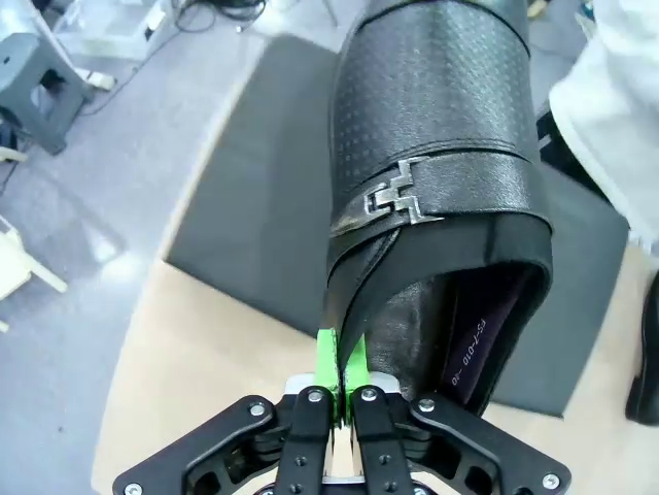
Would you say the stand @ (257, 197) lies more than 170 mm from where the camera is? True or false? -> True
From this vantage point, how far off is the spot at (483, 439) in millimeters? A rough figure will do. -> 83 mm
Checking: how far is the shoe @ (431, 134) from my camera right now in millimeters? A rough figure will do. -> 102 mm
